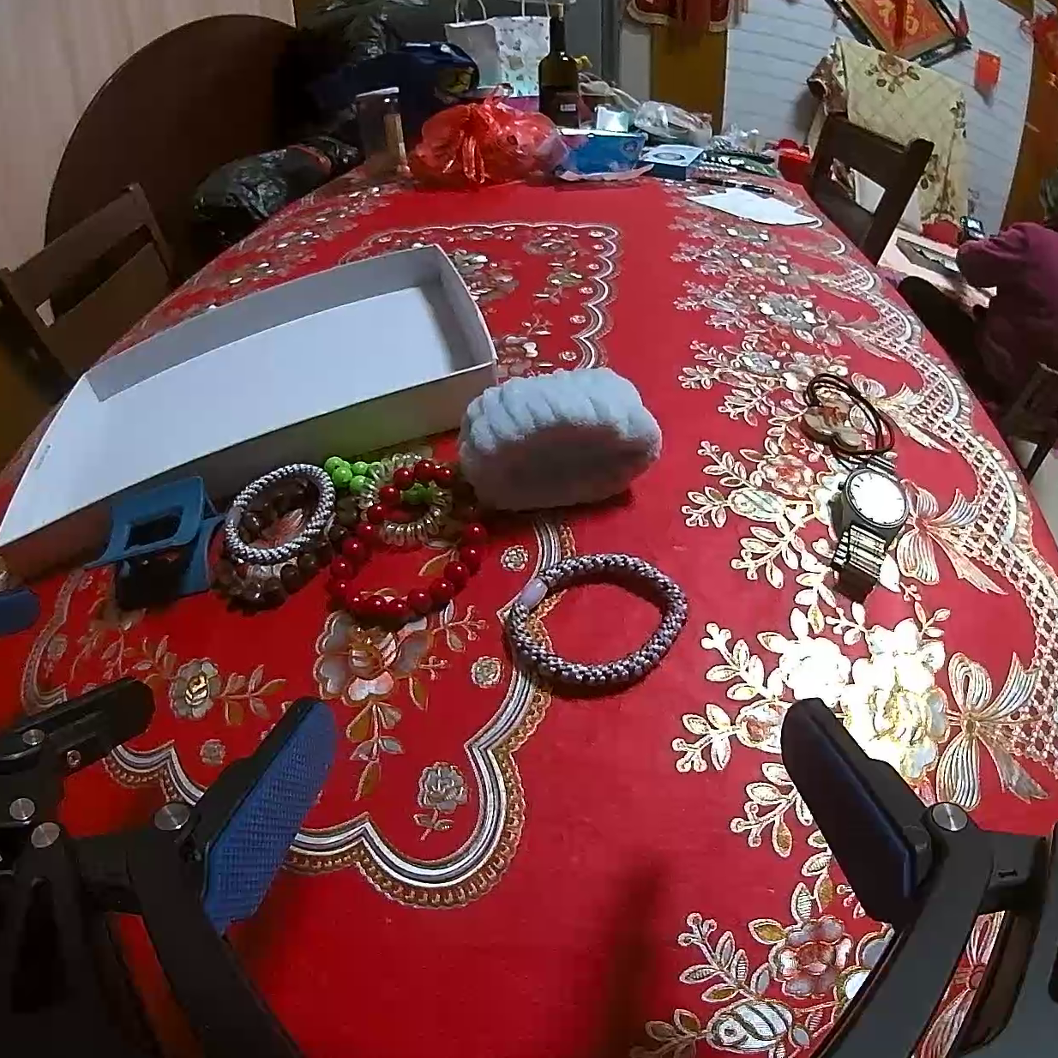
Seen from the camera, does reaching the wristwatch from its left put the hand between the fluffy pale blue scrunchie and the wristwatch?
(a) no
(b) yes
(b) yes
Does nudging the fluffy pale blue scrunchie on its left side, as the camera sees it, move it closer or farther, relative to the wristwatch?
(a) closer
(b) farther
(a) closer
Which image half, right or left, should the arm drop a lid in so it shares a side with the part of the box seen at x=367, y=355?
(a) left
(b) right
(a) left
